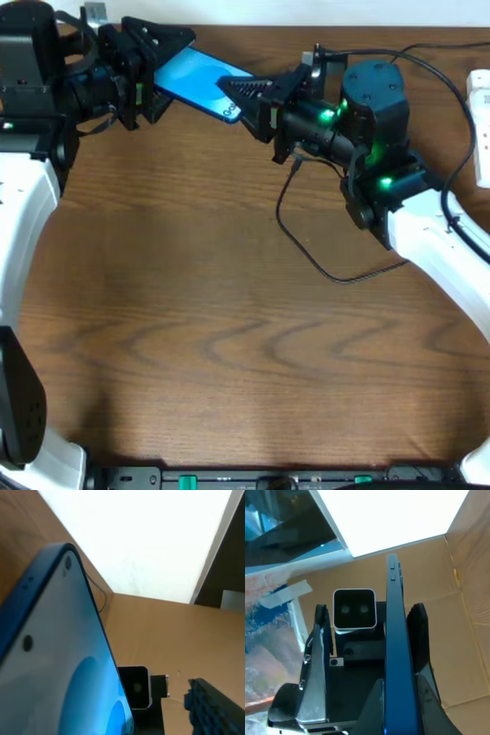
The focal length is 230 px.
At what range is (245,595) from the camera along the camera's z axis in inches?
35.14

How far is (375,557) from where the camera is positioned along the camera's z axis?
32.96 inches

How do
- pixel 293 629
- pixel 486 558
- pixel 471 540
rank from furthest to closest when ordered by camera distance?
pixel 293 629
pixel 471 540
pixel 486 558

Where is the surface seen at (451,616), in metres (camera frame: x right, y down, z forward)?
(0.299, 0.015, 0.803)

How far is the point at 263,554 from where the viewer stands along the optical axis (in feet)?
2.809

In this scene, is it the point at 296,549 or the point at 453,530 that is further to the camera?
the point at 296,549

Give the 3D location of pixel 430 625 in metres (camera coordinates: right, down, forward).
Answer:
(0.224, 0.048, 0.807)

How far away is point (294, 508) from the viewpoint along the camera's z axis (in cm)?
63.0

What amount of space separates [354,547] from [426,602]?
1.035ft

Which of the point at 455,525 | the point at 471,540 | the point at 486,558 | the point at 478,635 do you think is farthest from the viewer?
the point at 478,635

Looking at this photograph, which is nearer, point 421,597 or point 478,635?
point 478,635

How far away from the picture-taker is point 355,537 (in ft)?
2.368

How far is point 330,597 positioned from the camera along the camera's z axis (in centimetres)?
85.0

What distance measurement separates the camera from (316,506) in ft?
2.024

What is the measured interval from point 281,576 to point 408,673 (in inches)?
34.56

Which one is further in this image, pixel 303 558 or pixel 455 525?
pixel 303 558

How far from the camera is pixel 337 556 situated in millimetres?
852

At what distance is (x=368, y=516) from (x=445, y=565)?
0.356 m

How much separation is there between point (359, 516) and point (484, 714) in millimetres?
756

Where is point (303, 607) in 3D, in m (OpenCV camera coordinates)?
(-0.227, -0.018, 0.861)

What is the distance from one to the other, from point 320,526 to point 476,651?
66.2 centimetres

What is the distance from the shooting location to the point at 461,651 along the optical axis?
79.0 cm

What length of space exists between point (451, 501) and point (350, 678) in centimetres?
58.8
